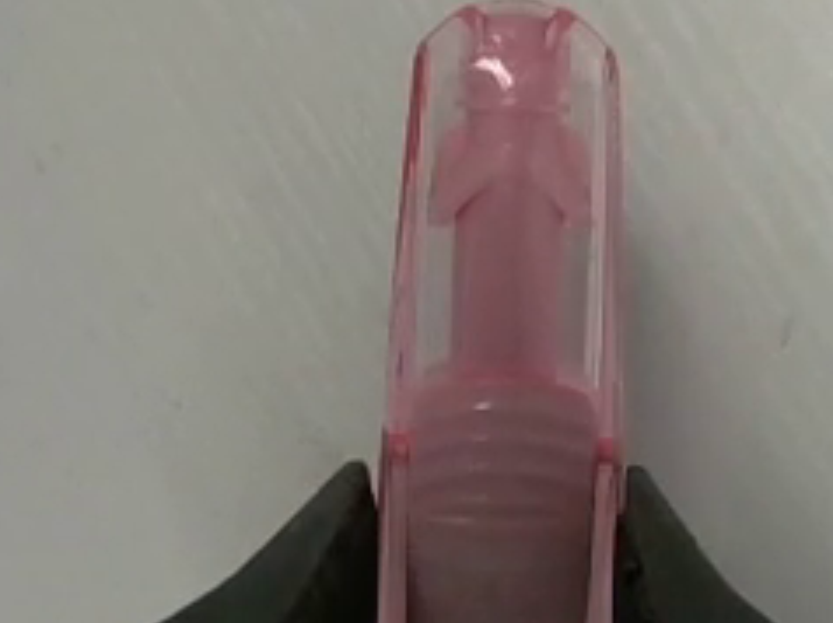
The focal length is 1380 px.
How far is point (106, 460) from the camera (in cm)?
24.3
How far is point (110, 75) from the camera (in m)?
0.232
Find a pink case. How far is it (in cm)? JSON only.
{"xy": [498, 467], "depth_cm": 13.1}
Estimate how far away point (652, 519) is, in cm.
12.9
